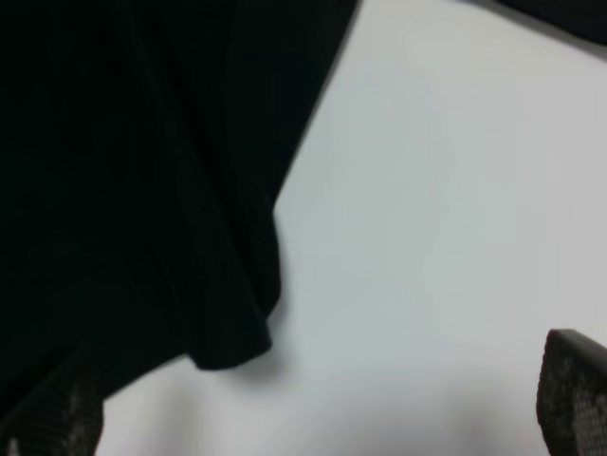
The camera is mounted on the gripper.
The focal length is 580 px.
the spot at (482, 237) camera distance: 19.9 centimetres
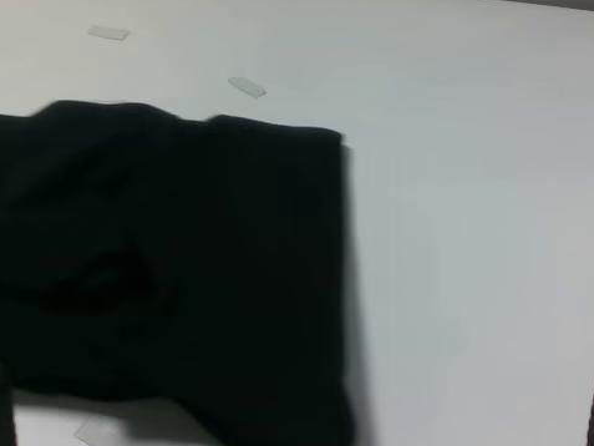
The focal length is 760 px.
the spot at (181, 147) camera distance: 51.0 centimetres
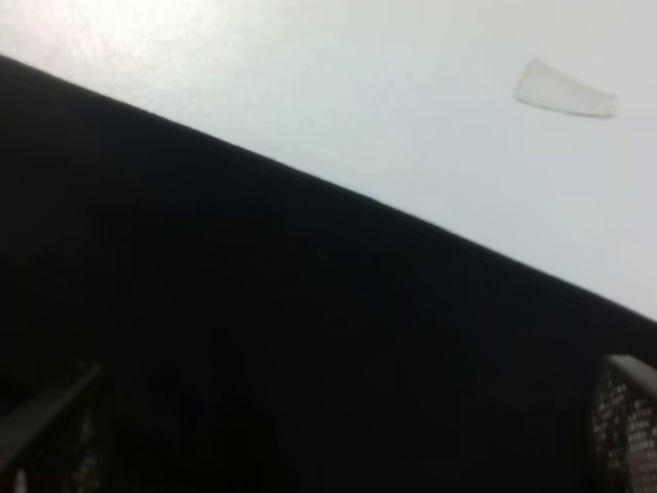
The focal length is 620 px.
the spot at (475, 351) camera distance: 18.4 centimetres
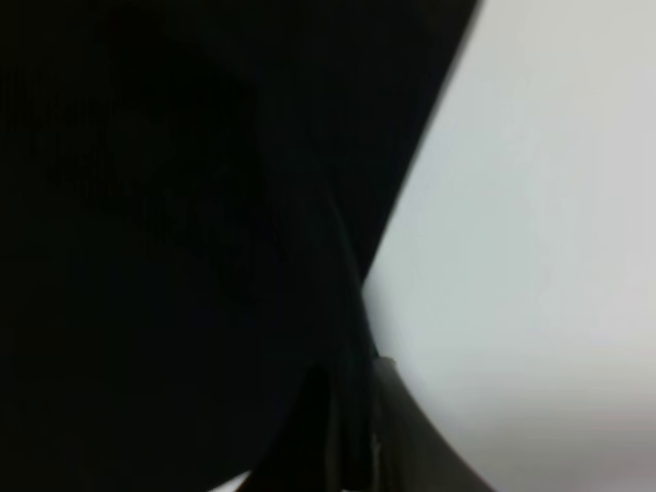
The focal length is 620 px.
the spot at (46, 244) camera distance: 13.6 centimetres
